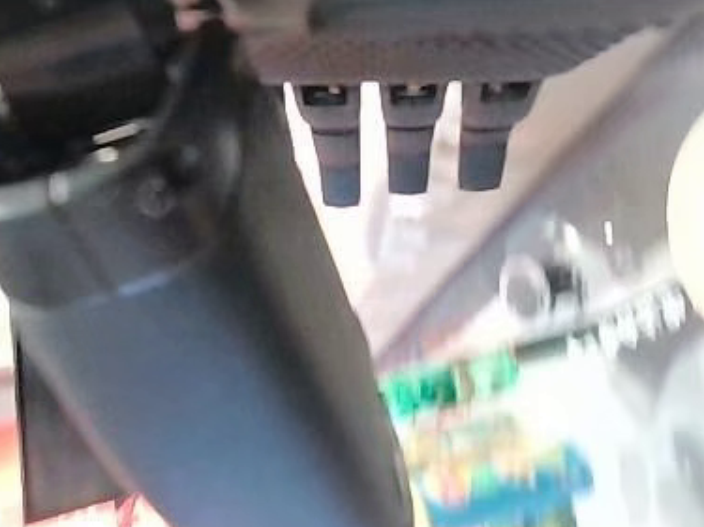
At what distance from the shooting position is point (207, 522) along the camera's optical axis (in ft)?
0.286

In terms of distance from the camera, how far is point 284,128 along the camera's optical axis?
0.255 feet

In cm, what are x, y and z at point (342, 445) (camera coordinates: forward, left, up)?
(8.8, 0.2, -2.8)

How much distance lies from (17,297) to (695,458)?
0.549m

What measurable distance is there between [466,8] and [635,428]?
1.856 feet

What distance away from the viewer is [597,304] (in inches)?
20.54

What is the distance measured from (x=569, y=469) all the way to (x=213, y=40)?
563 millimetres

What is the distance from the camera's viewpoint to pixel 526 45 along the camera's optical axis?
0.229ft

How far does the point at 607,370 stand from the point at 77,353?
1.839 ft

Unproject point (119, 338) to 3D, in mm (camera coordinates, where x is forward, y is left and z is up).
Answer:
(64, 26, -8)

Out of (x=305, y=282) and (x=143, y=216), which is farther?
(x=305, y=282)

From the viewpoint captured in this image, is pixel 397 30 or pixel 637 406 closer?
pixel 397 30

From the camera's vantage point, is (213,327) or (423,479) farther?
(423,479)

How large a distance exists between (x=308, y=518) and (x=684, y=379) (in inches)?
18.47

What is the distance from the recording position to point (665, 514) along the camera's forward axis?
527mm

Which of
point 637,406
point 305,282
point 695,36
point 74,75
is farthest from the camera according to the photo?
point 637,406

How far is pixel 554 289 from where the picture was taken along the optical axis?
1.668 ft

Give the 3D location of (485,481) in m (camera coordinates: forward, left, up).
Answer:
(0.529, -0.121, -0.199)

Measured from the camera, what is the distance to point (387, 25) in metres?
0.059

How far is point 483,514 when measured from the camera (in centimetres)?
51.1

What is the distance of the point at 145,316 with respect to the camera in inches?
2.44

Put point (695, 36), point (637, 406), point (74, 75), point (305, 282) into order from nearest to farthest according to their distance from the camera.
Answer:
point (74, 75)
point (305, 282)
point (695, 36)
point (637, 406)

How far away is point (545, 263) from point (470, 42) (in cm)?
49.1
